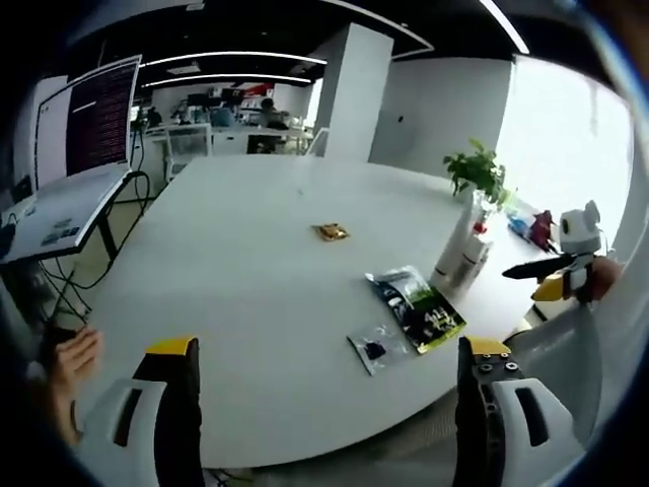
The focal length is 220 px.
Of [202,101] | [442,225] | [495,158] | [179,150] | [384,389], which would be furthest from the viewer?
[202,101]

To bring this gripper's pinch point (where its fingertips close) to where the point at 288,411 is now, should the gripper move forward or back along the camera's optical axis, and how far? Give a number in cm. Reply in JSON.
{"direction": "forward", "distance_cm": 3.4}

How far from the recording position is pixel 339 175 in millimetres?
891

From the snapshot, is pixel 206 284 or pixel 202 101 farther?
pixel 202 101

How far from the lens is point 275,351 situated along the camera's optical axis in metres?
0.215

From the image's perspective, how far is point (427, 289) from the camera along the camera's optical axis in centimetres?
33.9

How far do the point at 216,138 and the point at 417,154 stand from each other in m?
2.772

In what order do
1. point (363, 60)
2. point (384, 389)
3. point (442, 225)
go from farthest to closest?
point (363, 60), point (442, 225), point (384, 389)

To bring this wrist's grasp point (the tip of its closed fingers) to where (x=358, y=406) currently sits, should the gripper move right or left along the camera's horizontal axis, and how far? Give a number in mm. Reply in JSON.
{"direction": "right", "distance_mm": 33}

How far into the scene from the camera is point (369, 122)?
8.965 ft

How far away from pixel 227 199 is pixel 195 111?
4060 mm

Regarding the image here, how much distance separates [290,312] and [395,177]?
3.376 ft

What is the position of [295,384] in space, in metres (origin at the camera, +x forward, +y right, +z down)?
(0.186, -0.035, 0.146)

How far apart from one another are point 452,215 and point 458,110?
8.223 ft

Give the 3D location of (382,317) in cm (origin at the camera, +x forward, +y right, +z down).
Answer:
(28.3, 7.6, 10.4)

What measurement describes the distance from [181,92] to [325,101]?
319.2cm

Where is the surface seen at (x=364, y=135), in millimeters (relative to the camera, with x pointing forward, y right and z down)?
(2838, 520, -1576)

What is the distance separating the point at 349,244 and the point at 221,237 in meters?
0.255

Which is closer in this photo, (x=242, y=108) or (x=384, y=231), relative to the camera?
(x=384, y=231)

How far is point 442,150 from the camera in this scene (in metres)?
2.486

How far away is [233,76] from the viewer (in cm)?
364.6

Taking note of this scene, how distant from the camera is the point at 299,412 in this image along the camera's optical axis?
6.27 inches

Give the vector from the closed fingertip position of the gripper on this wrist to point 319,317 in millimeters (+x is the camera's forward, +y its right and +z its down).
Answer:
(145, -10, 47)

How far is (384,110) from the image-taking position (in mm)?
3240

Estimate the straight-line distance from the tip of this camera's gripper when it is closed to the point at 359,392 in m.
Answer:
0.129

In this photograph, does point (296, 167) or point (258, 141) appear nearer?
point (296, 167)

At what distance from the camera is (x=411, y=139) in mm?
2933
